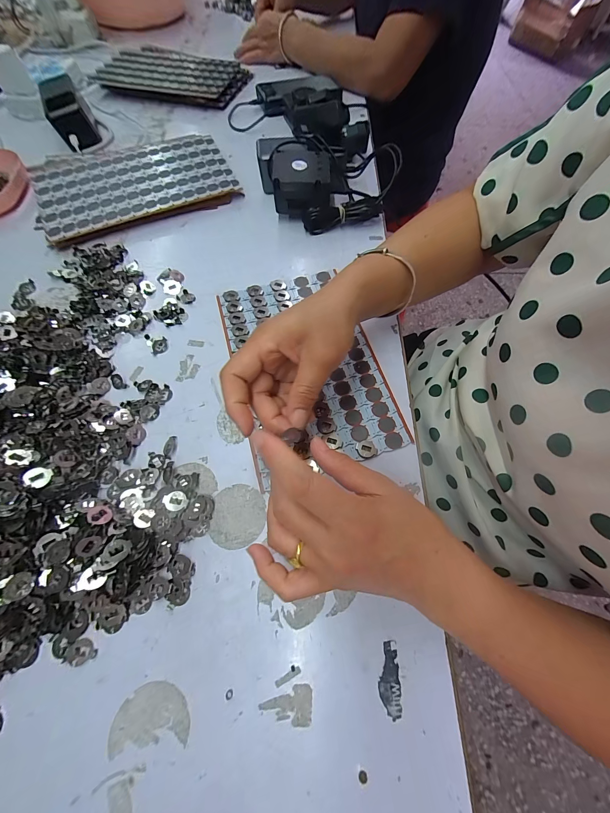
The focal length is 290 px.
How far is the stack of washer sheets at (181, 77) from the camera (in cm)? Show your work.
Opposite edges: (101, 66), (244, 87)
Real span ≈ 29.1 cm
Apparent span = √((244 − 101)² + (87 − 66)²) = 145 px
Depth = focal length × real span ÷ apparent span = 290 × 29.1 ÷ 145 = 58.2 cm
